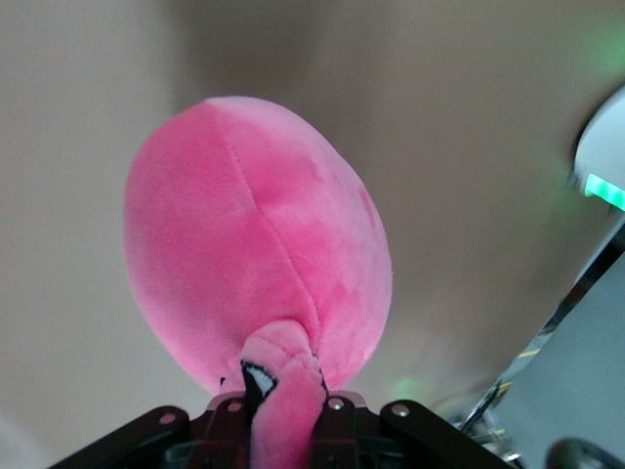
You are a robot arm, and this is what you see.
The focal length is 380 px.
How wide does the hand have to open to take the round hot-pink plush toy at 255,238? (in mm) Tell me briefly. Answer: To grasp the round hot-pink plush toy at 255,238, the gripper must open about 113 millimetres.
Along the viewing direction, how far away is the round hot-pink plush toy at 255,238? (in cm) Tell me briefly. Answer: The round hot-pink plush toy at 255,238 sits 14 centimetres from the camera.
